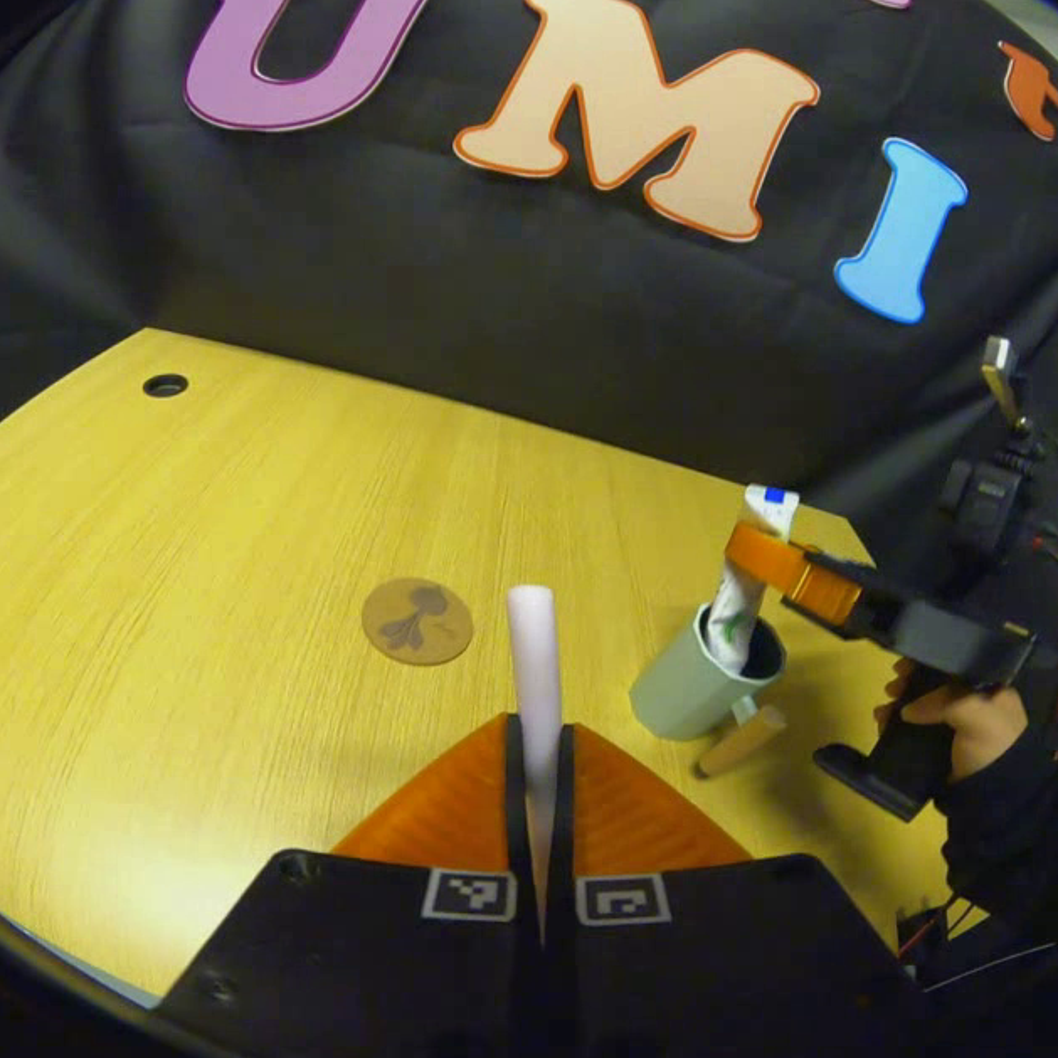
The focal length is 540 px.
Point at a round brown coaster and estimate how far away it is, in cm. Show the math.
Position in the image: (417, 623)
Edge pixels: (360, 616), (474, 627)
Apparent size = √((474 − 360)² + (627 − 616)²) = 115 px
True size ≈ 8.3 cm
Depth = focal length × true size ÷ apparent size = 540 × 8.3 ÷ 115 = 39.0 cm
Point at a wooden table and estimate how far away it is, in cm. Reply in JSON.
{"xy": [145, 562], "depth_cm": 32.2}
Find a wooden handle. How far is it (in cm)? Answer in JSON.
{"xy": [740, 742], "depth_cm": 28.1}
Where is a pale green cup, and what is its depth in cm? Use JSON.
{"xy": [687, 693], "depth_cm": 31.9}
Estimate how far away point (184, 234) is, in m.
0.461
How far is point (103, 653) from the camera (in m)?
0.249
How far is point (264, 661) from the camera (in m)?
0.298
